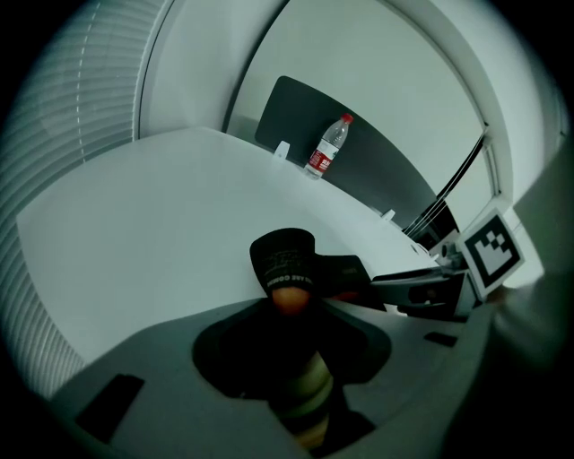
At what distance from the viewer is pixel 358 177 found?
0.46 m

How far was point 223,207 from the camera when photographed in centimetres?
18.3

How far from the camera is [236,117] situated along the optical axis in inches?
19.39

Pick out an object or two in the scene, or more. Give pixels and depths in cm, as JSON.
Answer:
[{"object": "bottle", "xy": [326, 148], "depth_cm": 35.3}]

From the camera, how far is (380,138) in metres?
0.35

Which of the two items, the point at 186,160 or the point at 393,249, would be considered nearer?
the point at 186,160

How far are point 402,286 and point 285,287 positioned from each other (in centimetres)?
13.3

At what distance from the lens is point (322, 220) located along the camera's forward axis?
27.8 cm

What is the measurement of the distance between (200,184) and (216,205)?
58 mm

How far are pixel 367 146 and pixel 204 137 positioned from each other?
522 millimetres

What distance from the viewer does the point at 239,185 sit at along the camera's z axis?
235mm

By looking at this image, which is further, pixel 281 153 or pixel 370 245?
pixel 281 153

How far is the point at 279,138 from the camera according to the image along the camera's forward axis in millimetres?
401

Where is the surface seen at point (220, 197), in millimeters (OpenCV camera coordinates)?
(-105, -48, 193)

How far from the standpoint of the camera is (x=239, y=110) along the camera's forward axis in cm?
47.0

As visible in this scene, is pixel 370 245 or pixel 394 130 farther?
pixel 394 130

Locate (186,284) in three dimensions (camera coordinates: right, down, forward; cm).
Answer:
(-9.3, 5.1, 10.2)

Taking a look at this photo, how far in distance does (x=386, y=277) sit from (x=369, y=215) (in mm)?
353
